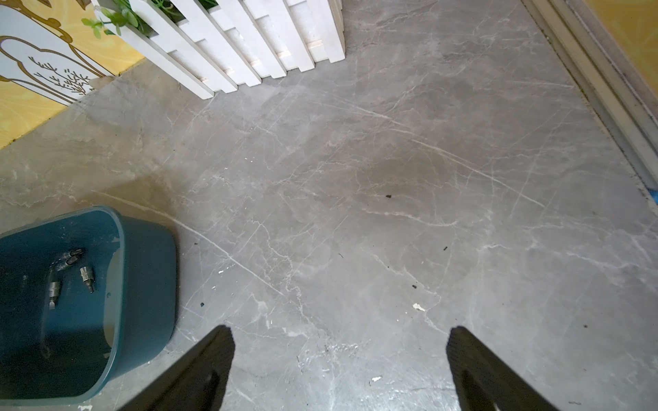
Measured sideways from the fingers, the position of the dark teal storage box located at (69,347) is 34.3cm to the left.
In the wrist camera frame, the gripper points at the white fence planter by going up.
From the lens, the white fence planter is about 24.7cm away.
